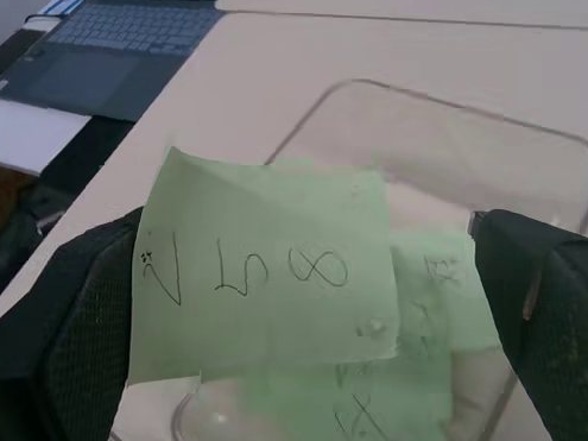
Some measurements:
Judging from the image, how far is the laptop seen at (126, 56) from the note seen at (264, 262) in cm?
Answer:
The estimated distance from the note seen at (264, 262) to the laptop seen at (126, 56) is 62.2 cm.
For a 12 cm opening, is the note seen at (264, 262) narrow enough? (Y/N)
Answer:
Y
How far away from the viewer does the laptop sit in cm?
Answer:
The range from the camera to the laptop is 64.7 cm.
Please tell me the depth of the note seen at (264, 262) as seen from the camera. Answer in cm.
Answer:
Along the camera's viewing axis, the note seen at (264, 262) is 9.4 cm out.
